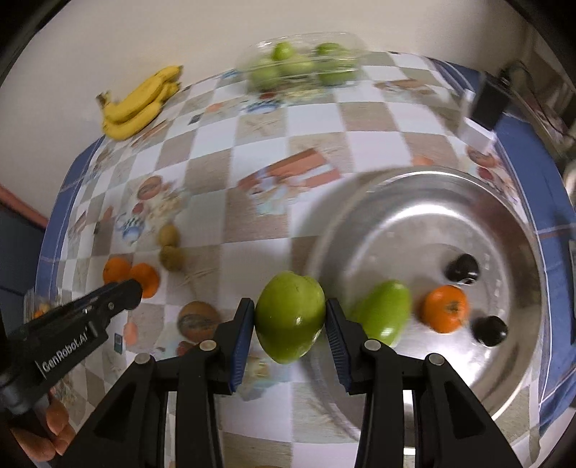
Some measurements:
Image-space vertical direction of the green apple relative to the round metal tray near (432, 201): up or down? Down
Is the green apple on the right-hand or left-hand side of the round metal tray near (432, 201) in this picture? Left
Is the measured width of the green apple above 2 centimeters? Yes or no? Yes
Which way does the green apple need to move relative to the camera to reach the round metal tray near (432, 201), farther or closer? Farther
